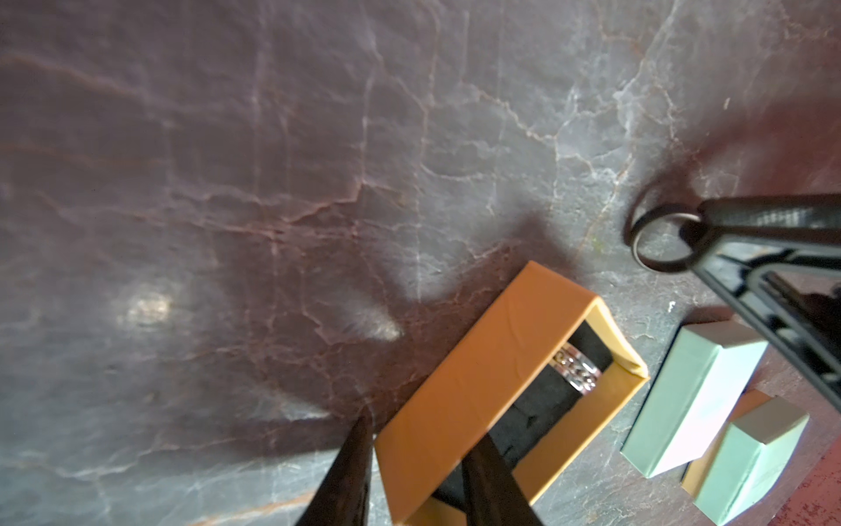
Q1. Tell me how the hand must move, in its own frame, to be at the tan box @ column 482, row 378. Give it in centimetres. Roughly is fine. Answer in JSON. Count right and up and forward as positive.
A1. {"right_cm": 2, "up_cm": 2, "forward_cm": 0}

